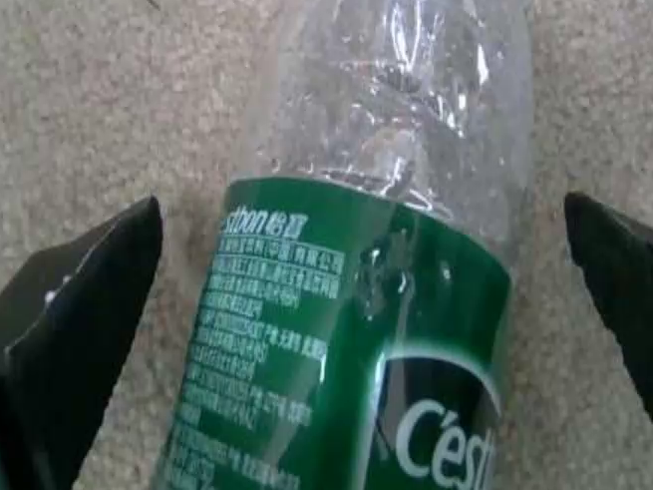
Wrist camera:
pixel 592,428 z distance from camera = 120 mm
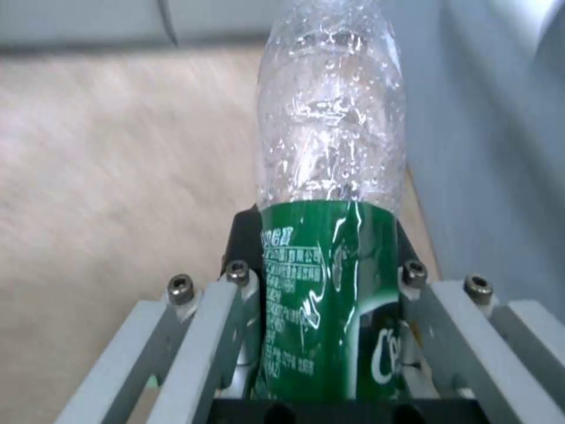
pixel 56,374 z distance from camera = 312 mm
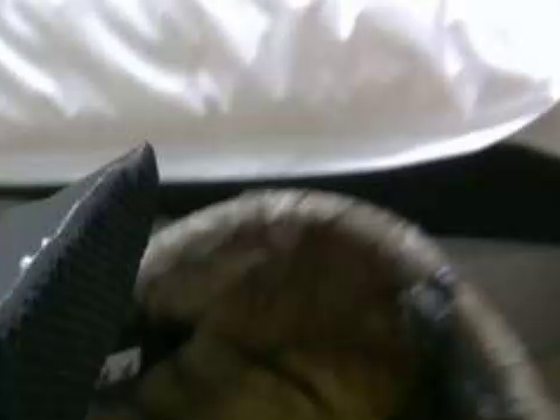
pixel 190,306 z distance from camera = 276 mm
